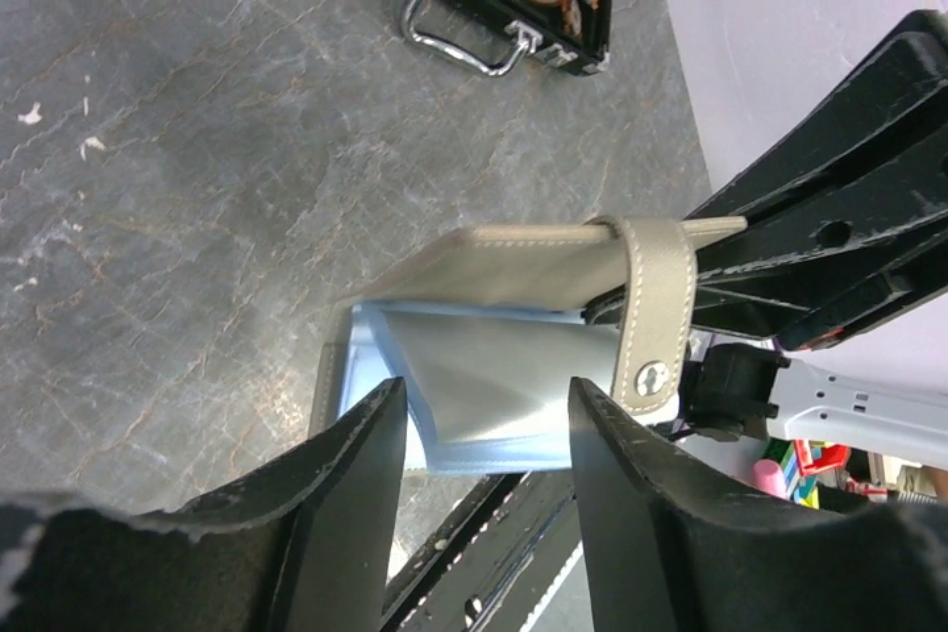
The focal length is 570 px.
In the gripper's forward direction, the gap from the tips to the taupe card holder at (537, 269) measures 1.3 inches.
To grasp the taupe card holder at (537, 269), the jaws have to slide right.
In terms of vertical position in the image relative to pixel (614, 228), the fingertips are further down.
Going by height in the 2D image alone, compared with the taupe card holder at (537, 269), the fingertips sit lower.
